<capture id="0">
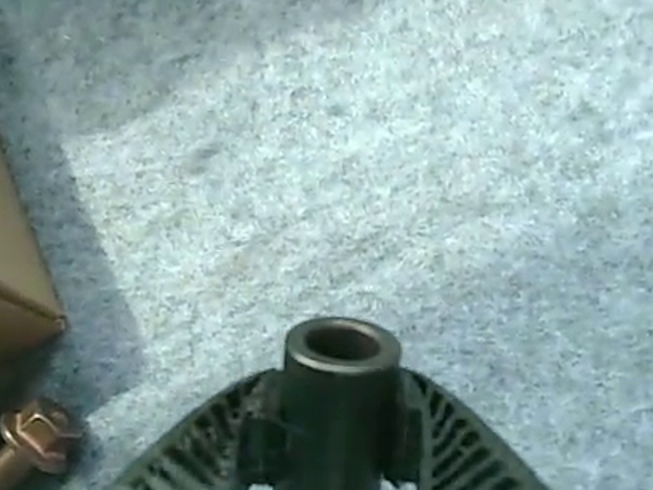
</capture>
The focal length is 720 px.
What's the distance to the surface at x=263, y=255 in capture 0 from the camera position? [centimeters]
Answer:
I'd estimate 20.0 centimetres.
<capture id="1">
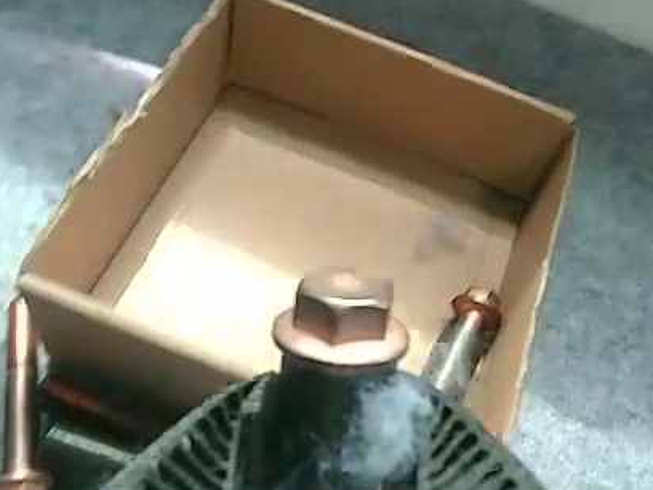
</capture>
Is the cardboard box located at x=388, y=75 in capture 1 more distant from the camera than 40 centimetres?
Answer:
No.
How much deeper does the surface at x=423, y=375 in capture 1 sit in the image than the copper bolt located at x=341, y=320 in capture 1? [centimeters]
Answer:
16.1 centimetres more distance.
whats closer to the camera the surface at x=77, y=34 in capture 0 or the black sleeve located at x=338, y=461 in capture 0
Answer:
The black sleeve located at x=338, y=461 in capture 0, I think.
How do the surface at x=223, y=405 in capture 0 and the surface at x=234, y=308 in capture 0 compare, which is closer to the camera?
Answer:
The surface at x=223, y=405 in capture 0 is closer to the camera.
